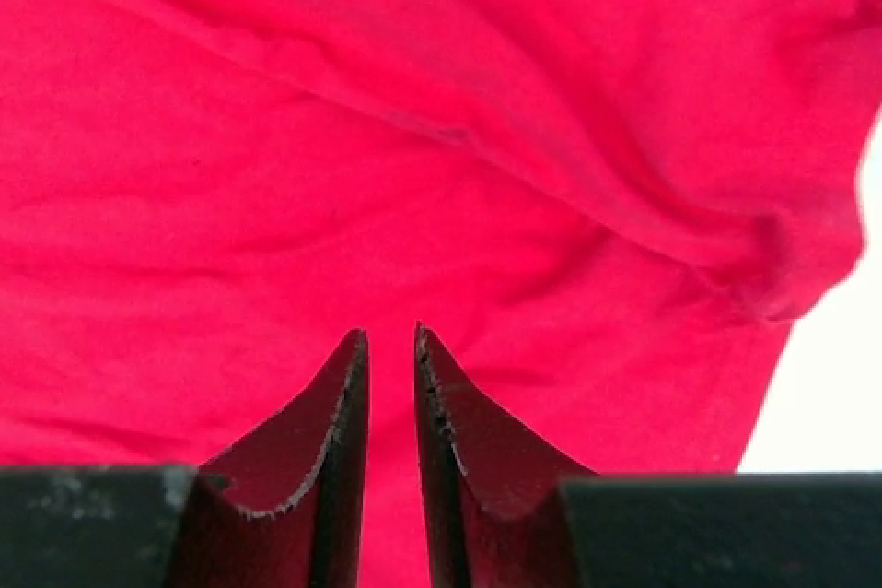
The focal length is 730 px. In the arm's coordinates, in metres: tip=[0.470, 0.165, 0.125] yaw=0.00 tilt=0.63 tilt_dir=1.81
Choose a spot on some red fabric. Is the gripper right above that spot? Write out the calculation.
Red fabric: at (190, 83)
Spot straight below the gripper: (448, 214)
Error right in the picture ≈ -0.091 m
Error up in the picture ≈ 0.043 m
Picture right, in the arm's axes = (cos(yaw), sin(yaw)) = (cos(0.00), sin(0.00)) = (1.000, 0.000)
Picture up, in the arm's axes = (-sin(yaw), cos(yaw)) = (0.000, 1.000)
Move = error right · picture right + error up · picture up = -0.091 · (1.000, 0.000) + 0.043 · (0.000, 1.000) = (-0.091, 0.043) m
Target = tip + move = (0.470, 0.165) + (-0.091, 0.043) = (0.379, 0.208) m
Distance to move = √((-0.091)² + 0.043²) = 0.101 m
Lined up (within 0.02 m)? 0.101 ≥ 0.02, so no
